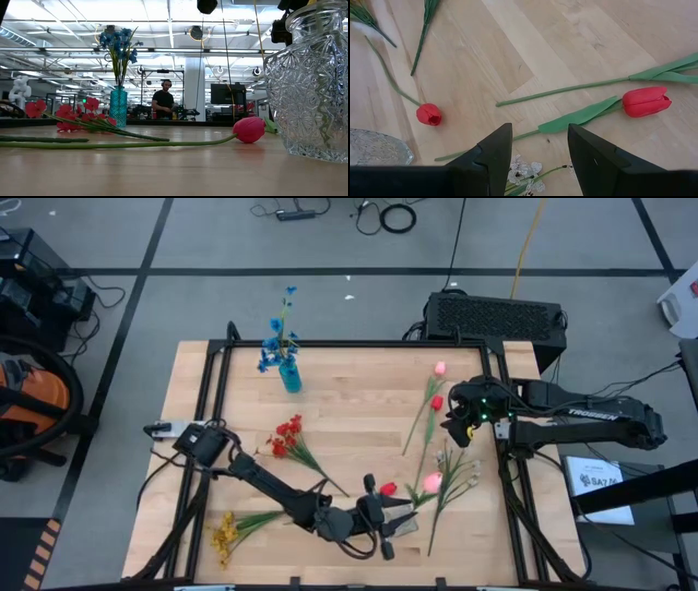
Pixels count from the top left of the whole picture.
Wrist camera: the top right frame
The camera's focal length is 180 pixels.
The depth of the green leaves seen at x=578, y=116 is 23.4 centimetres.
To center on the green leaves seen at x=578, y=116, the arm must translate right.
